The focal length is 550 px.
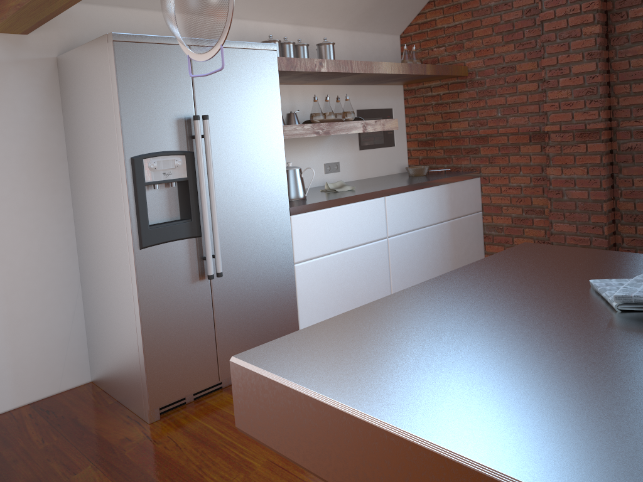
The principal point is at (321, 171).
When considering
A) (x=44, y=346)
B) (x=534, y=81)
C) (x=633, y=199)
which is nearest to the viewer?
(x=44, y=346)

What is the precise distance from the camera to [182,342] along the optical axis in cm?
262

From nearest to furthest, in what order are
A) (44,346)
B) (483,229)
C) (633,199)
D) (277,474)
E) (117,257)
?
(277,474)
(117,257)
(44,346)
(633,199)
(483,229)

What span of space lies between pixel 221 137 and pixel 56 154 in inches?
36.0

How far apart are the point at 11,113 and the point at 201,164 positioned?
1030mm

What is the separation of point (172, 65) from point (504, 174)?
2.76 meters

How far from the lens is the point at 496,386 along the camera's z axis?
75 centimetres

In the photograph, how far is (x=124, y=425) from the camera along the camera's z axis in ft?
8.30

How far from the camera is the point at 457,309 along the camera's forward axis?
108 centimetres

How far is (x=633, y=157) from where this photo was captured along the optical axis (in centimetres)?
360

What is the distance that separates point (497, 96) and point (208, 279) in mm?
2713

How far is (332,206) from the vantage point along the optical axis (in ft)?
10.8

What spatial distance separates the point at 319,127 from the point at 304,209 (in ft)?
1.68

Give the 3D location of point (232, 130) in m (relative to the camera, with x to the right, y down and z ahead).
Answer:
(-0.46, -0.21, 2.81)

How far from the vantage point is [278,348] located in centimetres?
95

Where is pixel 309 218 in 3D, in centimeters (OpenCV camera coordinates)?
(-7, 27, 318)

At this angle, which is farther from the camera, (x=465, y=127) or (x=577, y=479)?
(x=465, y=127)

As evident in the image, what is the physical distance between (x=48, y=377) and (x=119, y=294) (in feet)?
2.41

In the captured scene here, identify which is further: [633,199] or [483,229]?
[483,229]

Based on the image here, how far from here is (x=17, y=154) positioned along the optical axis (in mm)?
2794

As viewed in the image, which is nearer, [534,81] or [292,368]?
[292,368]

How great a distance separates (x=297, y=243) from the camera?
3.12 m

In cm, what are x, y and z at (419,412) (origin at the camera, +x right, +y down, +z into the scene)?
(12, 31, 70)
